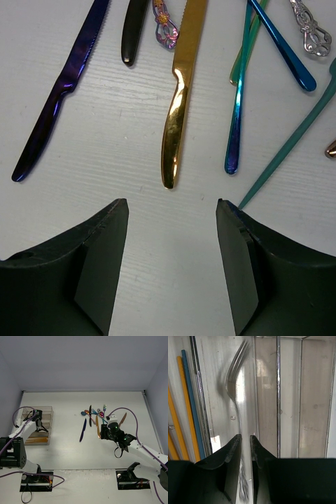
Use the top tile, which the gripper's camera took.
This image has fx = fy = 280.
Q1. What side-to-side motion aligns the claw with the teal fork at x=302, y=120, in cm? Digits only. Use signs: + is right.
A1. +11

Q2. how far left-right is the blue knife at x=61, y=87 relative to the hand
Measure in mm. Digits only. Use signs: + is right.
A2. -103

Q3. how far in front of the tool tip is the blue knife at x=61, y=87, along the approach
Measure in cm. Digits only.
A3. 14

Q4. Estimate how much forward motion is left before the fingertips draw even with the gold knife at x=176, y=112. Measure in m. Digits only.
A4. 0.11

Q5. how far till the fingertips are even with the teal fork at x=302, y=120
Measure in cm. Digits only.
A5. 9

